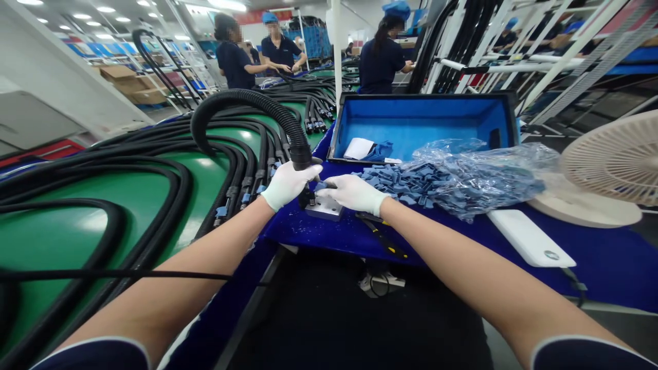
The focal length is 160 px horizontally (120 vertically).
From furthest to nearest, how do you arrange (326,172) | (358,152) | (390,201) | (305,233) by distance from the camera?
1. (358,152)
2. (326,172)
3. (305,233)
4. (390,201)

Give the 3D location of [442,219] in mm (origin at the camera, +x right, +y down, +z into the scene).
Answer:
(287, 123, 425)

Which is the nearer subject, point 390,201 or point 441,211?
point 390,201

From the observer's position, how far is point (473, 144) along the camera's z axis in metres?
0.680

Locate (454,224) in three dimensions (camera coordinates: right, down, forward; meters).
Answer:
(0.310, 0.135, 0.414)

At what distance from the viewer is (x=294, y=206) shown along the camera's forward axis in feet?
1.507

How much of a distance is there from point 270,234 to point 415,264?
1.102ft

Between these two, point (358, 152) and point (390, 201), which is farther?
point (358, 152)

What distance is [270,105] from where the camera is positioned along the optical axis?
0.918ft

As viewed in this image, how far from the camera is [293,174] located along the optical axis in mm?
324

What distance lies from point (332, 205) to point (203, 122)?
0.443m

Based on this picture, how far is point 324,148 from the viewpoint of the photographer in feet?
2.592

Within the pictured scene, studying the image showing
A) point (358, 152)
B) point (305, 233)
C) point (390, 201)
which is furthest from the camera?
point (358, 152)

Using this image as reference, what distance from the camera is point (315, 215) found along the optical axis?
0.425 m

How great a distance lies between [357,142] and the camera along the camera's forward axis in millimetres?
770

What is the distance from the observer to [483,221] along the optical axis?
1.310ft

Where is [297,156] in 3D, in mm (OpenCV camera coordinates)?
(-71, -75, 317)

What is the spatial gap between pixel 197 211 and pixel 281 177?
0.474m

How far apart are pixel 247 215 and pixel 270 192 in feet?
0.217

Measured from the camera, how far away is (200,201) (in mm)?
603

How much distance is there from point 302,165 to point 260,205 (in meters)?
0.130

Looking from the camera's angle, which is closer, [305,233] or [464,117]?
[305,233]

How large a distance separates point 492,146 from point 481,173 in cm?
39.8
